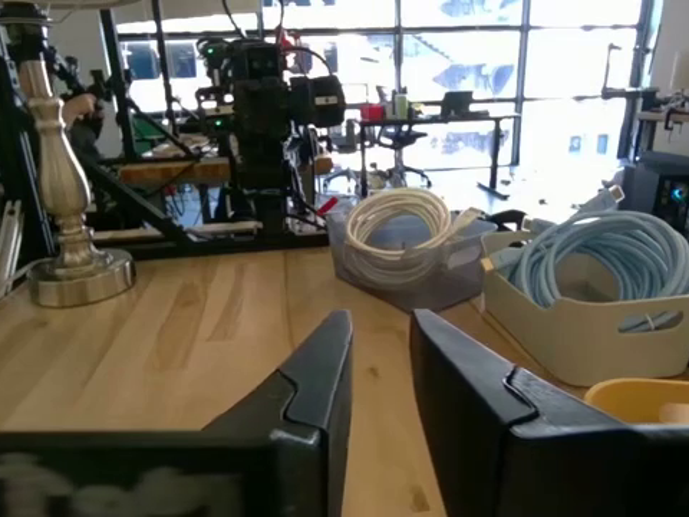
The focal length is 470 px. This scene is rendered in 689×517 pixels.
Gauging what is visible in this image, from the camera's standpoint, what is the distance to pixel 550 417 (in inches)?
2.43

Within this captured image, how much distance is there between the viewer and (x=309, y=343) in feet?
0.288

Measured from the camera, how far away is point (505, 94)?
4.305m

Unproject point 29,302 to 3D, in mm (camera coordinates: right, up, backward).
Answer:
(-403, -56, -594)

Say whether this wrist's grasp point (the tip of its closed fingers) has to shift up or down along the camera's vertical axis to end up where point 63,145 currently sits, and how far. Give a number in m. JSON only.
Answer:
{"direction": "up", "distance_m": 0.156}

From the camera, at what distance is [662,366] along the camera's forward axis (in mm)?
384

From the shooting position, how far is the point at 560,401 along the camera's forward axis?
66mm

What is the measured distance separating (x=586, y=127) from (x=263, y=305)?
15.285ft

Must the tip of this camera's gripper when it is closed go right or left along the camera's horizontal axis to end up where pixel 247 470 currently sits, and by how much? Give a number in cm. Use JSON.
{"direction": "left", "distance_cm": 1.8}

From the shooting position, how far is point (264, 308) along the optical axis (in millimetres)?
553

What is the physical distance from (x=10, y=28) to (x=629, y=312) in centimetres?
69.2

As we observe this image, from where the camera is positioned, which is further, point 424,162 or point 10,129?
point 424,162

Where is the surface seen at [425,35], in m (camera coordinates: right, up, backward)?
(0.727, 1.999, -4.150)

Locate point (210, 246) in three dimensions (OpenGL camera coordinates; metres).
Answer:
(-0.212, 0.019, -0.741)

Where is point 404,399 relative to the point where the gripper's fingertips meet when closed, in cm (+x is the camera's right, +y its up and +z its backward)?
(3.8, -9.8, -27.3)

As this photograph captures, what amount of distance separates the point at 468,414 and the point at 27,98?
2.152 feet

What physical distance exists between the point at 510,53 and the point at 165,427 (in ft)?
15.191

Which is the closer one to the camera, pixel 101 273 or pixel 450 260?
pixel 450 260

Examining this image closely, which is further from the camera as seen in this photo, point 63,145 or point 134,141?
point 134,141

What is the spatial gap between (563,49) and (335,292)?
4.510 meters

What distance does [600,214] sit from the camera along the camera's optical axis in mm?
457

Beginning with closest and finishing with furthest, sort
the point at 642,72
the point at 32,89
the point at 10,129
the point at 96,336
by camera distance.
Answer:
the point at 96,336, the point at 32,89, the point at 10,129, the point at 642,72

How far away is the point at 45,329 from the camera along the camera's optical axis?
52.3cm

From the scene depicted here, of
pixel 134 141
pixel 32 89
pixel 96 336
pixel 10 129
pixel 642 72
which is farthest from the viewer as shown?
pixel 642 72

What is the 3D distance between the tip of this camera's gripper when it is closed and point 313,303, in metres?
0.455

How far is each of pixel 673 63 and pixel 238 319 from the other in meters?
4.078

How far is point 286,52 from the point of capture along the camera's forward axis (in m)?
0.595
